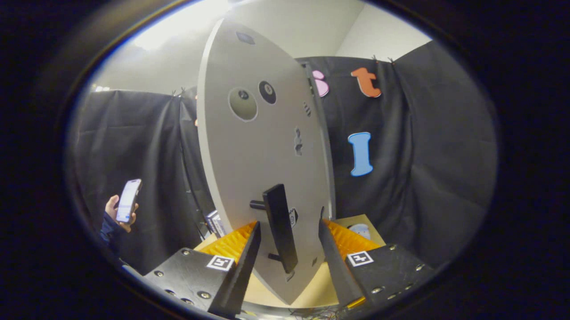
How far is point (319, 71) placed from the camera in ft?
2.554

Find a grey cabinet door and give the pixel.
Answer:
(262, 146)

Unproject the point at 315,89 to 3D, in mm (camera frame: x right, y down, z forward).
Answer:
(88, -277, 398)

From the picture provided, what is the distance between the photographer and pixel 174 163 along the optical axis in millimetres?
868

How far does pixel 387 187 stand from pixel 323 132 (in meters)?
0.799

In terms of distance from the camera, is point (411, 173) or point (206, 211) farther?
point (206, 211)

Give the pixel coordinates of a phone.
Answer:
[128, 200]

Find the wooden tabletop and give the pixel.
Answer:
[311, 289]

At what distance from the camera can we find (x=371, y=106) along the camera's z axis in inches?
30.47

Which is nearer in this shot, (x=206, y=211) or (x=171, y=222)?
(x=171, y=222)

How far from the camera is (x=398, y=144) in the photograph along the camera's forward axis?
2.555 ft

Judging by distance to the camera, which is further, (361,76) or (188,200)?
(188,200)

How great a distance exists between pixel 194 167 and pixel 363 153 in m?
1.190

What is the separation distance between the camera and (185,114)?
2.911 feet

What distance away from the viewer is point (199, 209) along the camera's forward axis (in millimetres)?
985

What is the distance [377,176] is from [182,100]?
1.668 metres

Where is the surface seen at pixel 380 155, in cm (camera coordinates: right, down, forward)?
(61.1, -8.0, 83.0)

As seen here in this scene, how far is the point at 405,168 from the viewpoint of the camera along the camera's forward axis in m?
0.807

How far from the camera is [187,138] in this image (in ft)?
2.987

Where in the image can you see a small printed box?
(214, 222)

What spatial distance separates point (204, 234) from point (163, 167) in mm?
741
